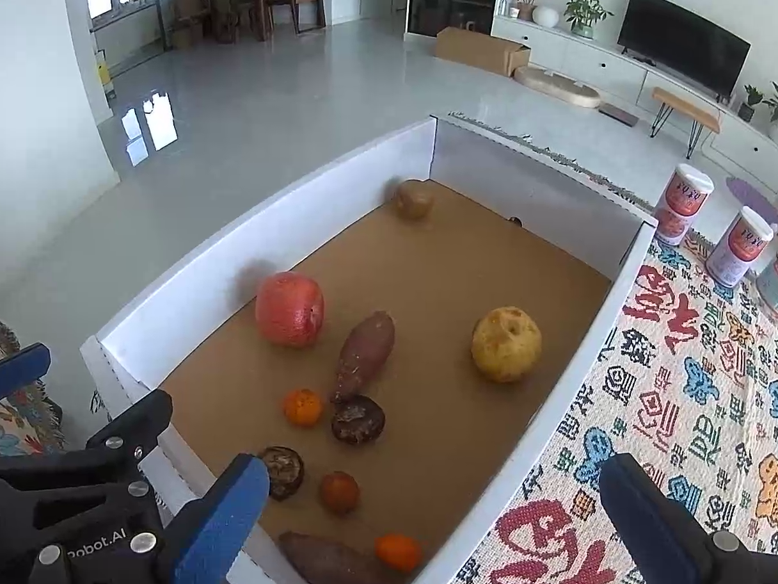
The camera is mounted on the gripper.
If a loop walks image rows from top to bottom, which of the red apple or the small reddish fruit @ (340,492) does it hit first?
the red apple
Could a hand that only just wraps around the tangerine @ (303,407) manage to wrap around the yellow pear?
no
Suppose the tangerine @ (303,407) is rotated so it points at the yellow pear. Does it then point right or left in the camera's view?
right
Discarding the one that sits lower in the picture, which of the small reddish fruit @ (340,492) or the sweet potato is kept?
the sweet potato
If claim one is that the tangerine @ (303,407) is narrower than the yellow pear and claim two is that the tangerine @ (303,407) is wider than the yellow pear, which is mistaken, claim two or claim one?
claim two
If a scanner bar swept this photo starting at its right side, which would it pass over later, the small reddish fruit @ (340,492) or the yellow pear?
the small reddish fruit
